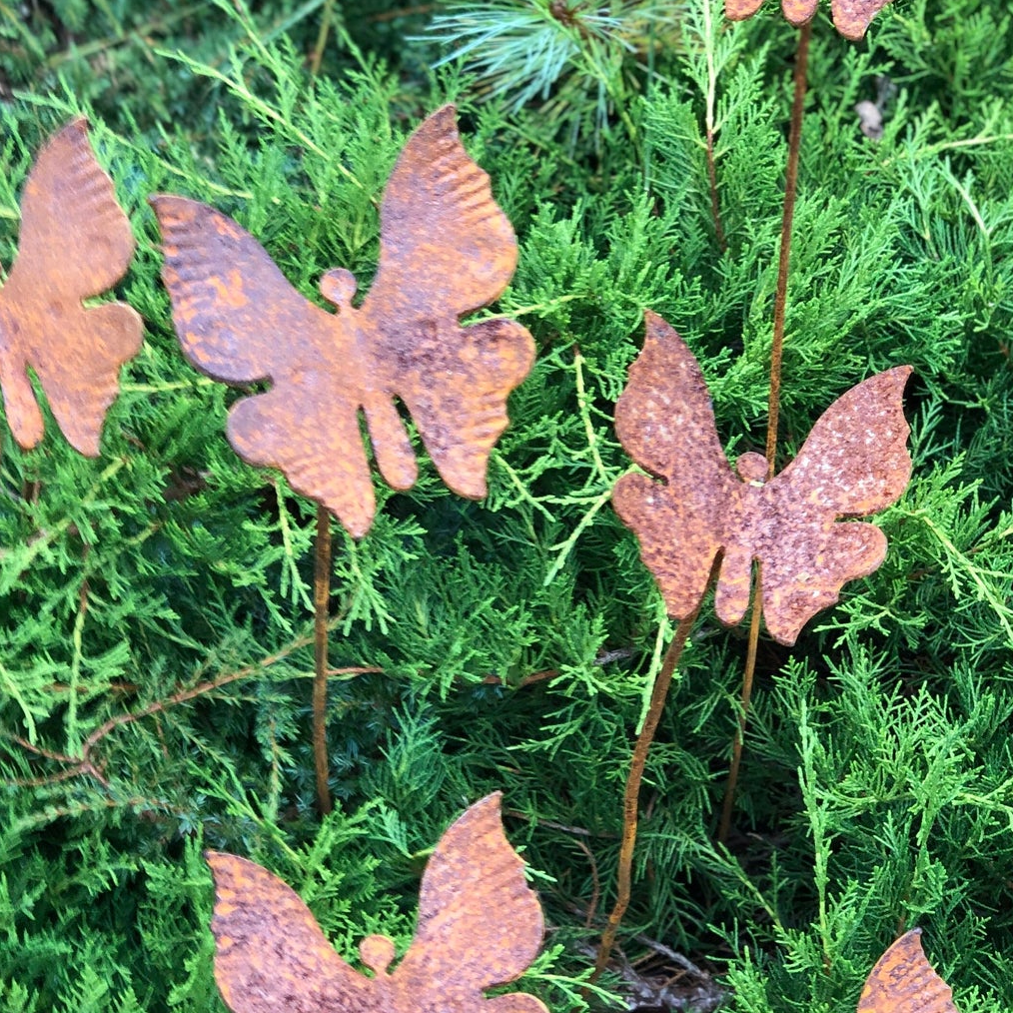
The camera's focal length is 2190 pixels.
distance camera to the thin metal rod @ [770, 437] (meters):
0.683
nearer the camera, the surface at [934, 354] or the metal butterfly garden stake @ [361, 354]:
metal butterfly garden stake @ [361, 354]
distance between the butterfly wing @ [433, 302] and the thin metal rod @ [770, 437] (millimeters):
147
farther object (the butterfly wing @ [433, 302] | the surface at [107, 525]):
surface at [107, 525]
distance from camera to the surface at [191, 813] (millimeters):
699
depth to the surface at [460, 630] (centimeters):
70.8
